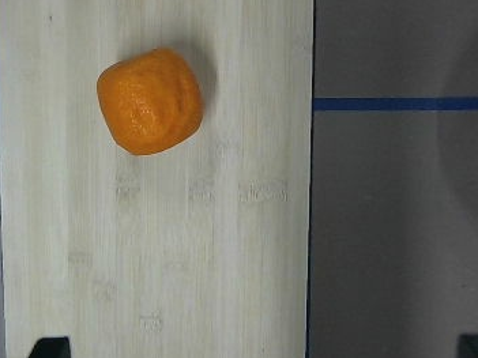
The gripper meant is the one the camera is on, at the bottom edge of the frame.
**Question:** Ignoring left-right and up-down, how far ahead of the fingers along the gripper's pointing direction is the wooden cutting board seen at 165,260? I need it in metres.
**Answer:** About 0.328 m.

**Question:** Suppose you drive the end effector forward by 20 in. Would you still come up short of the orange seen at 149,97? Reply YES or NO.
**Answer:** NO

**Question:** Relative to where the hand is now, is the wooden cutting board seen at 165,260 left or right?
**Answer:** Left for the wooden cutting board seen at 165,260.

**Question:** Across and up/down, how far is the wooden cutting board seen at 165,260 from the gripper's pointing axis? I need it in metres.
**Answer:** It's 0.047 m left and 0.083 m down in the gripper's frame.

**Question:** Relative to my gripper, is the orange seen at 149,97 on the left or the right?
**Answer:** My answer: left.

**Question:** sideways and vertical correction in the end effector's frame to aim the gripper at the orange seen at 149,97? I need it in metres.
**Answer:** Aligning the claw with the orange seen at 149,97 in the gripper's own frame takes 0.053 m left and 0.050 m up.

